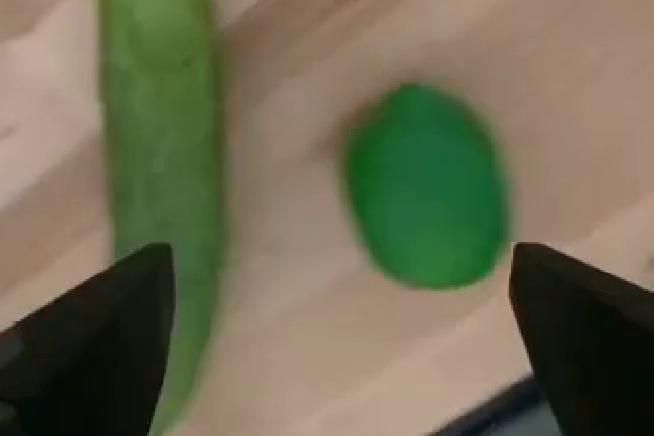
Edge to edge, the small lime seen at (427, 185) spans 45 mm.
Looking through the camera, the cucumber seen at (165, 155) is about 169 mm away.
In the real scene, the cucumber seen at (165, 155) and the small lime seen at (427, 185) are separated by 70 mm, point to point.
